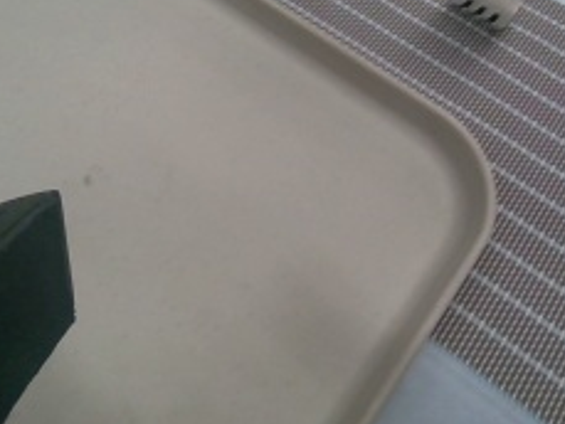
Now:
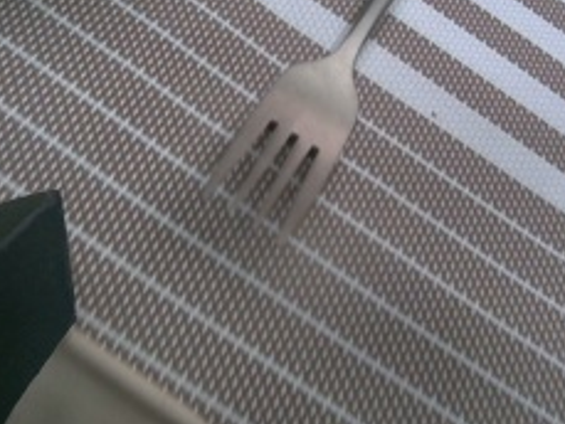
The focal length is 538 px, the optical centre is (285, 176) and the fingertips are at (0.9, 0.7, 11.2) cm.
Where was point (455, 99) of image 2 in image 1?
out of view
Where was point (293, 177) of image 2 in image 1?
[483, 31]
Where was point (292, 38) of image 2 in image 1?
out of view
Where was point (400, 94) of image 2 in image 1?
out of view
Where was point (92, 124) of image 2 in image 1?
[366, 0]
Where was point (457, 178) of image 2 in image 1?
out of view
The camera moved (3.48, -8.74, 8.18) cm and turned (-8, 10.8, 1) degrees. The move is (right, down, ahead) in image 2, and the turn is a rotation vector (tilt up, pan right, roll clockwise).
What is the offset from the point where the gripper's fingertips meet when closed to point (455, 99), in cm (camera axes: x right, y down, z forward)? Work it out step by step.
In image 1: out of view, so can't triangulate
Depth by eye ≈ 14.8 cm
Right of the camera = (x - centre x) × depth / focal length = (455 - 285) × 14.8 / 538 = 4.7 cm
Down from the camera = (y - centre y) × depth / focal length = (99 - 176) × 14.8 / 538 = -2.1 cm
Offset = (right, down, depth) - fingertips = (4.7, -2.1, 14.8) - (0.9, 0.7, 11.2) = (3.8, -2.8, 3.6) cm
Is that point where the fingertips would close? no
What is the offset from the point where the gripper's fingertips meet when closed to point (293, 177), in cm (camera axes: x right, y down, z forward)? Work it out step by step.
In image 1: (483, 31)
Lens distortion: small
Without the rotation = (483, 31) rotated by (8, -10.8, -1) degrees = (377, -46)
Disparity in y = -46 - 177 = -223 px
Pixels from centre = -46 - 176 = -222 px
Depth = (focal length × move down - pixels from centre × move ahead) / disparity = (538 × (-8.74) - (-222) × 8.18) / (-223) = (-4702.12 - (-1815.96)) / (-223) = -2886.16 / (-223) = 12.9 cm
Right of the camera = (x - centre x) × depth / focal length = (293 - 285) × 12.9 / 538 = 0.2 cm
Down from the camera = (y - centre y) × depth / focal length = (177 - 176) × 12.9 / 538 = 0.0 cm
Offset = (right, down, depth) - fingertips = (0.2, 0.0, 12.9) - (0.9, 0.7, 11.2) = (-0.7, -0.7, 1.7) cm
Is that point where the fingertips would close? no
